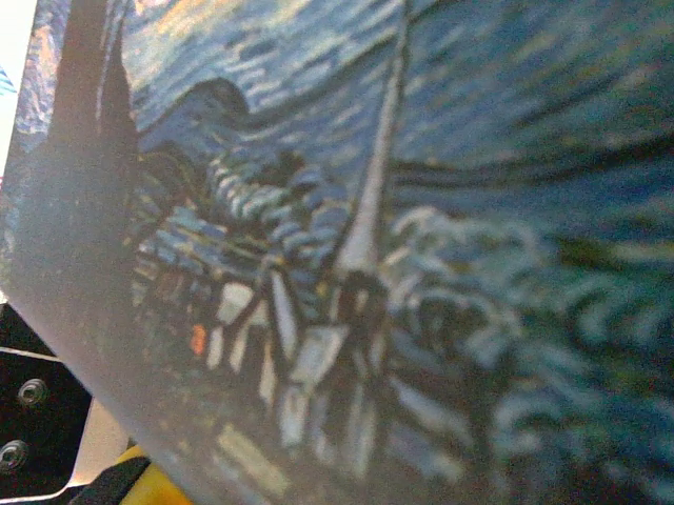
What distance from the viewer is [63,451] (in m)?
0.143
